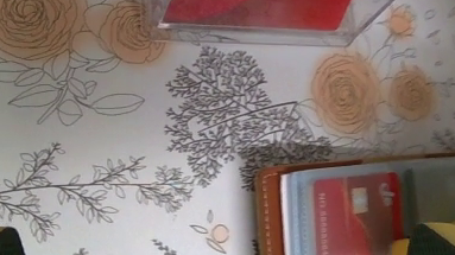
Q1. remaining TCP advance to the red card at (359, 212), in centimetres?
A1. Around 8.6 cm

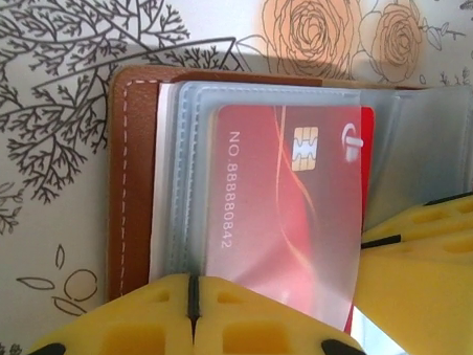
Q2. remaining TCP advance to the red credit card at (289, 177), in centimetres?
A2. Around 1.8 cm

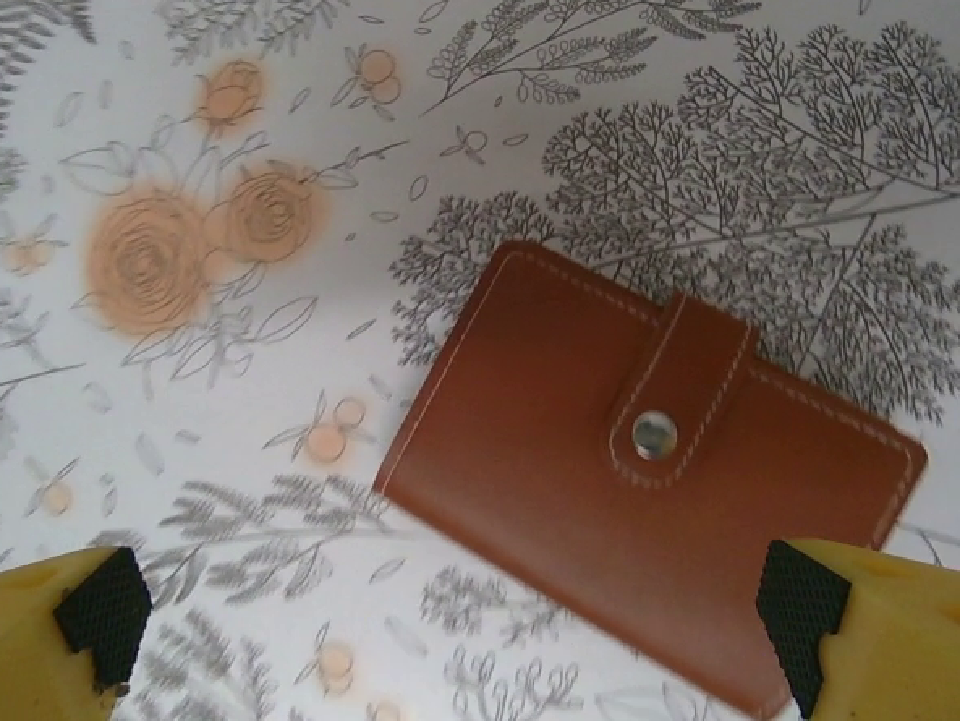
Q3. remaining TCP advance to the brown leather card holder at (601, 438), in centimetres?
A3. Around 5.1 cm

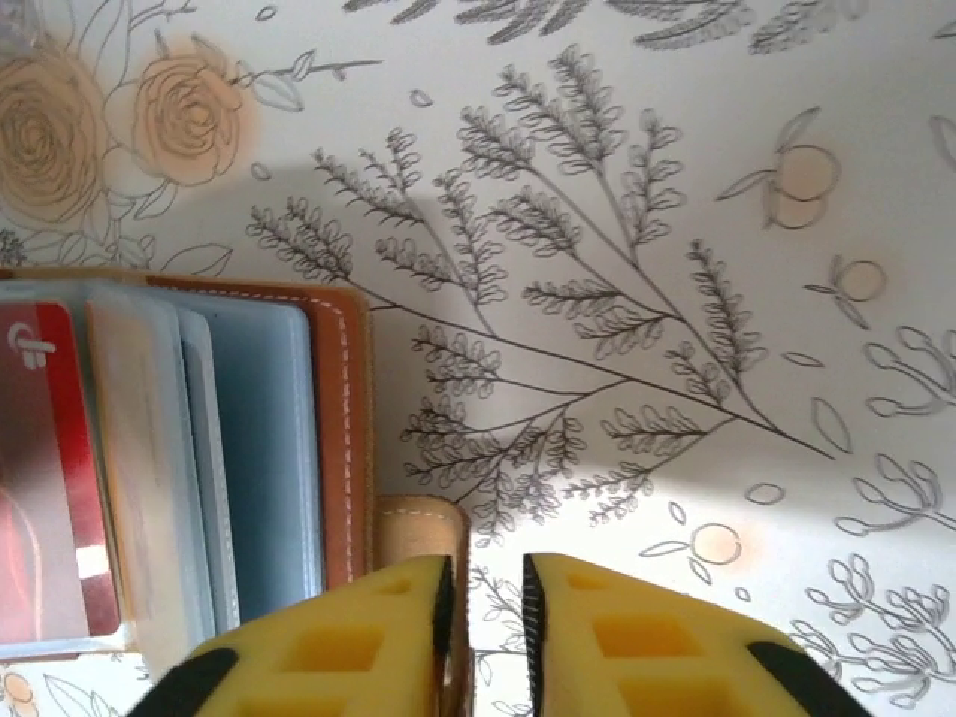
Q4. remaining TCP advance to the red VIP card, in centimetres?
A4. Around 2.9 cm

